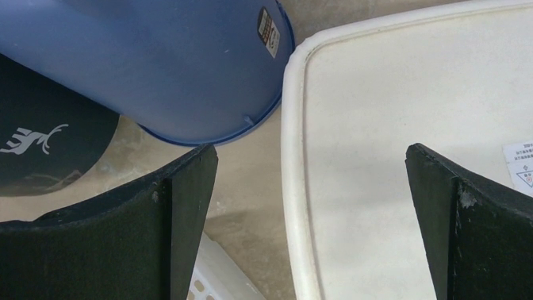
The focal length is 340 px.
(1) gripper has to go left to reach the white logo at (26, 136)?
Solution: yes
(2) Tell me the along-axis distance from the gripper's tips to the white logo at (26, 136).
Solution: 10.6 centimeters more.
